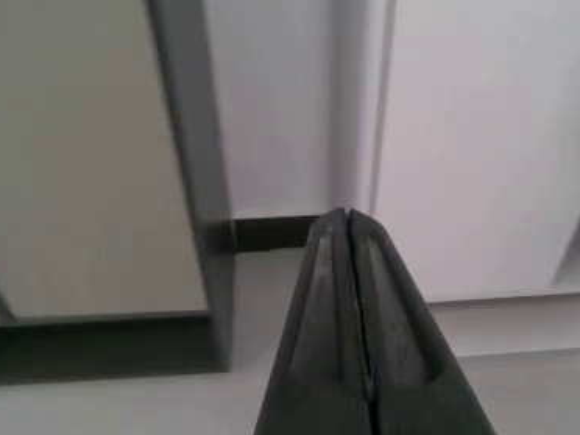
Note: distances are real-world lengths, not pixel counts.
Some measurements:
the point at column 180, row 134 to the point at column 412, row 153 dist: 20.0 cm.
the point at column 180, row 134 distance from viewpoint: 43.4 cm.
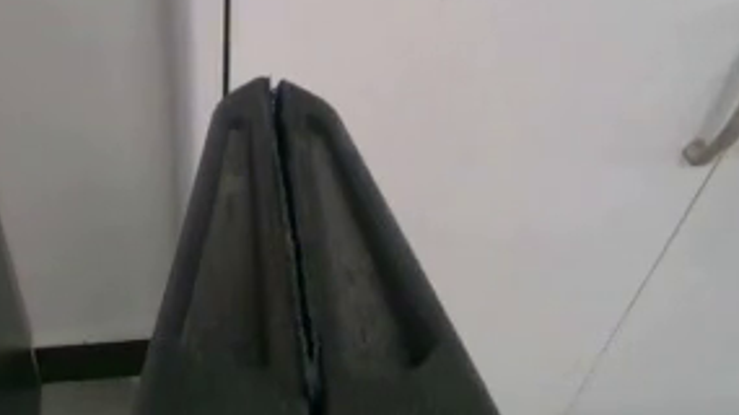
the point at column 128, row 325 to the point at column 527, row 63 dist: 59.3 cm.
the point at column 431, row 219 distance from viewpoint: 37.7 cm.
